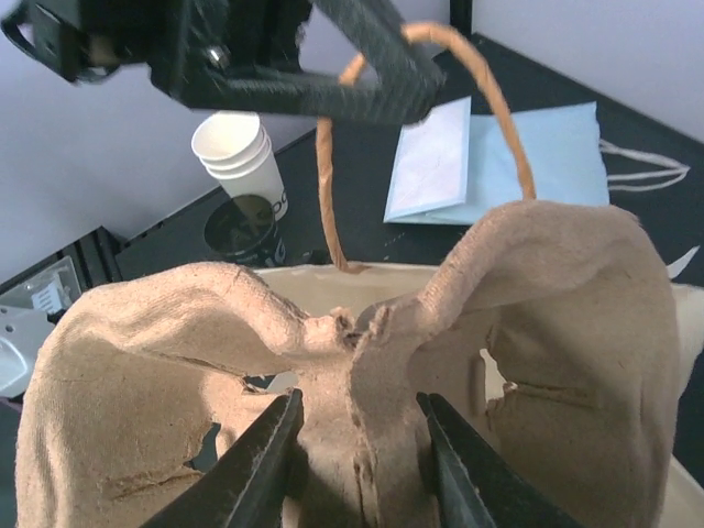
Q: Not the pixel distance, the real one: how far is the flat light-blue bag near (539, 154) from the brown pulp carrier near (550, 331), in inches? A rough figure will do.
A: Approximately 20 inches
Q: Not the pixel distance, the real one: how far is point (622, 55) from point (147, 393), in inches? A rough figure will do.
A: Approximately 28 inches
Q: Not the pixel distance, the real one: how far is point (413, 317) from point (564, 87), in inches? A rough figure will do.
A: Approximately 29 inches
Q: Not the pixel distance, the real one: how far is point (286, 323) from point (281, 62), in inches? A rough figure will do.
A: Approximately 4 inches
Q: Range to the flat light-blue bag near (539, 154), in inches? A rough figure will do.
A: Approximately 22 inches
